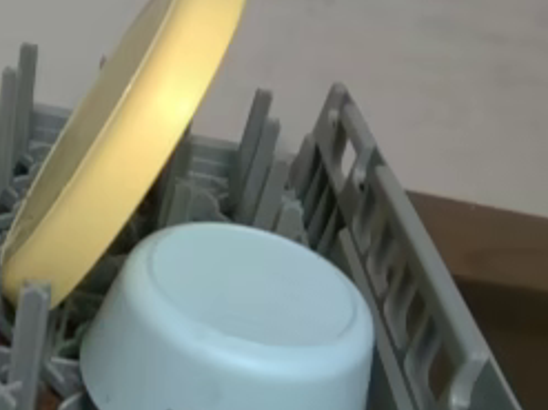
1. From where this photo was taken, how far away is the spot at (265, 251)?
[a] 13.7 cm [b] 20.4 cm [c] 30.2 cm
c
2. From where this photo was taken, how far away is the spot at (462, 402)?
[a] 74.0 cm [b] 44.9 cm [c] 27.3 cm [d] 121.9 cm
c
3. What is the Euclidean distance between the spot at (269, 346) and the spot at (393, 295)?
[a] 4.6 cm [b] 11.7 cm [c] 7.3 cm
b
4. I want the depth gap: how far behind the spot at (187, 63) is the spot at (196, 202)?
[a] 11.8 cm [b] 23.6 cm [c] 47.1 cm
b
